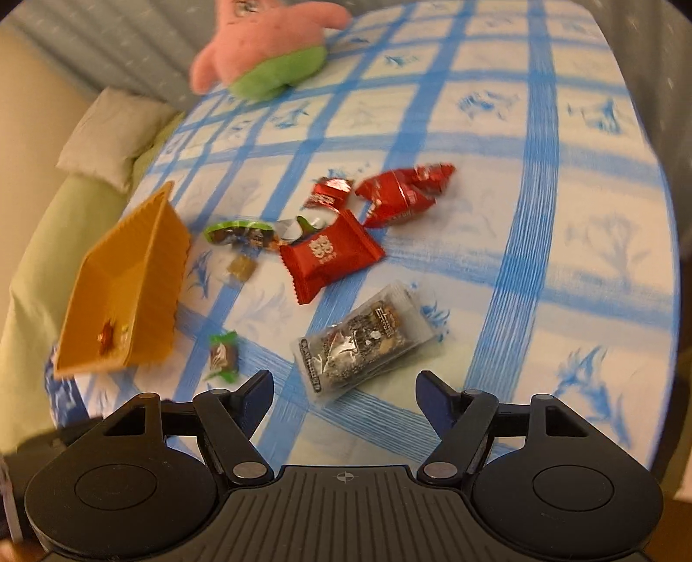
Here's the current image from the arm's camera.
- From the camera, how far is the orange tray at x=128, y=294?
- 15.7 inches
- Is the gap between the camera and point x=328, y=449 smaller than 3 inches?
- nope
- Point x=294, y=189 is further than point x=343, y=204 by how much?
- 2.1 inches
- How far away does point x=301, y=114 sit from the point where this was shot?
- 14.8 inches
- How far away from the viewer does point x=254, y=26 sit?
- 12.8 inches
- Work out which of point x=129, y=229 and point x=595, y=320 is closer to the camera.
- point x=595, y=320
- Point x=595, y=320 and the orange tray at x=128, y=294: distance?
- 20.8 inches
